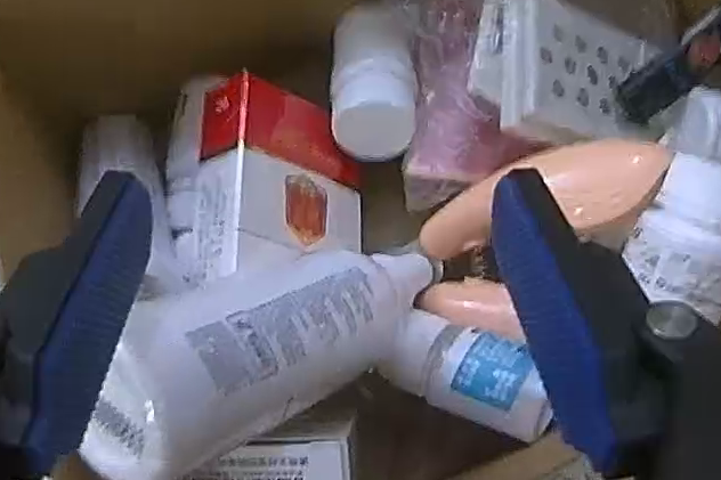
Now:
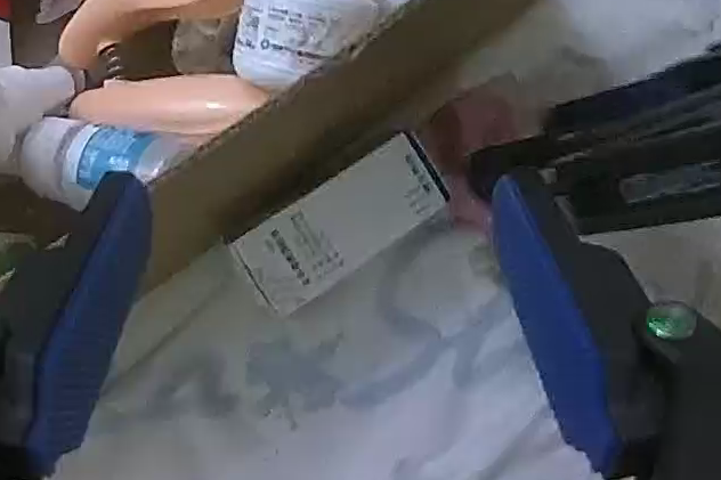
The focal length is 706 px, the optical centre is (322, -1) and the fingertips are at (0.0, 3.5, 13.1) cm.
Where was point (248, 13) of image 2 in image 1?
[644, 248]
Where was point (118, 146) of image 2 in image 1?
[503, 359]
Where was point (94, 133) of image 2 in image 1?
[475, 341]
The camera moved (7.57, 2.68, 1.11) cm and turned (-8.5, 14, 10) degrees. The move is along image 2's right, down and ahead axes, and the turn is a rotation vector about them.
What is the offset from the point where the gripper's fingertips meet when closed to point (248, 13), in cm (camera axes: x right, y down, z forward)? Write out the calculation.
Match in image 1: (644, 248)
Lens distortion: too large to triangulate
Estimated depth ≈ 19.5 cm
Right of the camera = (x - centre x) * depth / focal length = (248 - 322) * 19.5 / 706 = -2.0 cm
Down from the camera = (y - centre y) * depth / focal length = (13 - (-1)) * 19.5 / 706 = 0.4 cm
From the fingertips = (right, down, depth) - fingertips = (-2.0, 0.4, 19.5) - (0.0, 3.5, 13.1) = (-2.0, -3.1, 6.4) cm
Between the fingers? no
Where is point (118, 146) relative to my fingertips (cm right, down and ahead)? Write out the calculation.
Match in image 1: (503, 359)
Lens distortion: too large to triangulate
Estimated depth ≈ 18.5 cm
Right of the camera ≈ -5.6 cm
Down from the camera ≈ 4.0 cm
From the fingertips = (right, down, depth) - fingertips = (-5.6, 4.0, 18.5) - (0.0, 3.5, 13.1) = (-5.6, 0.5, 5.4) cm
Between the fingers? no
